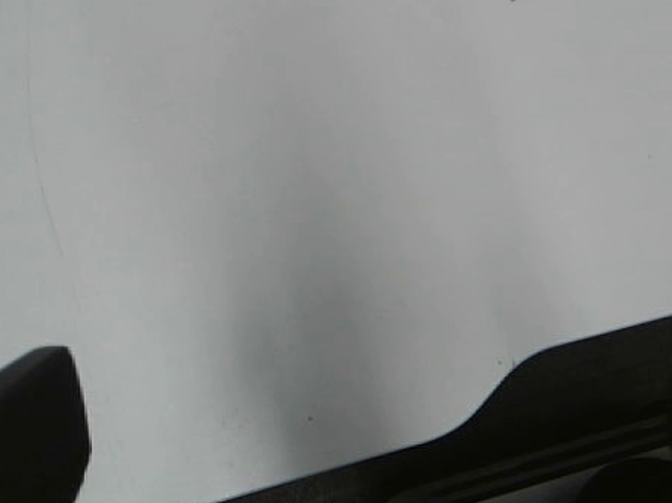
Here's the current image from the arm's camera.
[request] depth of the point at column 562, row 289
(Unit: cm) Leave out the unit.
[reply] 31.9
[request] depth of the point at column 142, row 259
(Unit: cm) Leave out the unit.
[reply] 31.2
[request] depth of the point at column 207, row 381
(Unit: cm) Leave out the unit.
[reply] 30.6
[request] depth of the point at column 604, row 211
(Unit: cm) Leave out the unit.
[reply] 32.4
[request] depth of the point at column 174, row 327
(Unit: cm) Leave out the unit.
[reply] 30.9
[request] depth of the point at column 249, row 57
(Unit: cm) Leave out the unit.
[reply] 32.7
